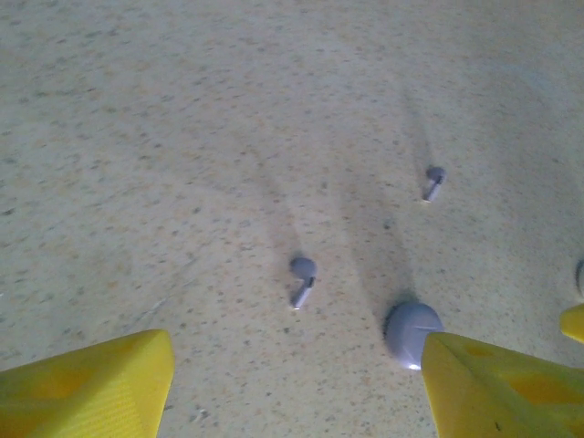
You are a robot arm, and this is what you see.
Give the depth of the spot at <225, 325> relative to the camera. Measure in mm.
It's about 216 mm away.
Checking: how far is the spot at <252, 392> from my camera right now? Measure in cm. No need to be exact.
The depth is 22 cm.
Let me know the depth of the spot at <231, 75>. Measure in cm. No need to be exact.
About 24 cm from the camera.
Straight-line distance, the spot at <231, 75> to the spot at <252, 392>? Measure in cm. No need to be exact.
That's roughly 21 cm.
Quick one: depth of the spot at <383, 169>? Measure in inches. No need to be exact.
11 in or so.
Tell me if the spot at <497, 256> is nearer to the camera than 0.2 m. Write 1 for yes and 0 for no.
0
